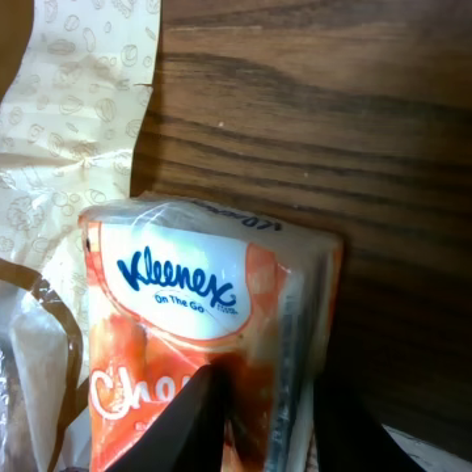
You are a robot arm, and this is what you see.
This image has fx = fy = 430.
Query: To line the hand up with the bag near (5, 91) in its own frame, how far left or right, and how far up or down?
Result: 71 mm to the left, then 59 mm up
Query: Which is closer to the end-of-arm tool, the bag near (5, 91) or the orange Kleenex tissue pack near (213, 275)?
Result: orange Kleenex tissue pack
